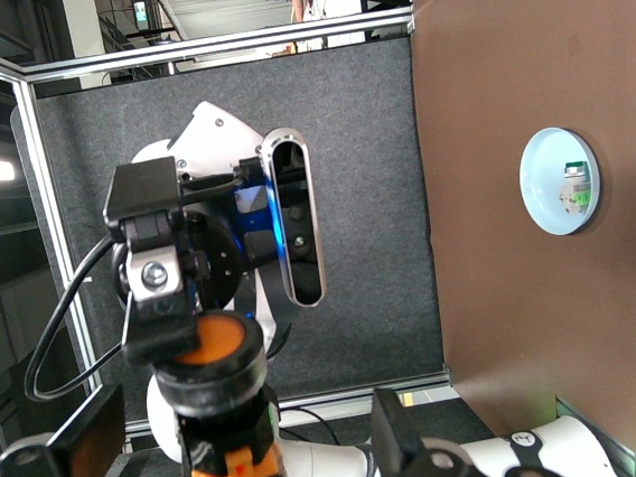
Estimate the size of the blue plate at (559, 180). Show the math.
Actual size ≈ 18.1 cm
Opposite edges: (560, 128), (560, 235)
Size in the image = 235 - 128 = 107 px
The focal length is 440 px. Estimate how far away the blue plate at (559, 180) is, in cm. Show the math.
Depth = focal length × actual size / size in the image = 440 × 18.1 / 107 = 74.4 cm
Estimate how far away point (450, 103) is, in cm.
112.5
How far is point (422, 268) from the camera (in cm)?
145.6
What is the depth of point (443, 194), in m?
1.260
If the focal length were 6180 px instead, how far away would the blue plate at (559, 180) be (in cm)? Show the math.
Depth = focal length × actual size / size in the image = 6180 × 18.1 / 107 = 1045.4 cm
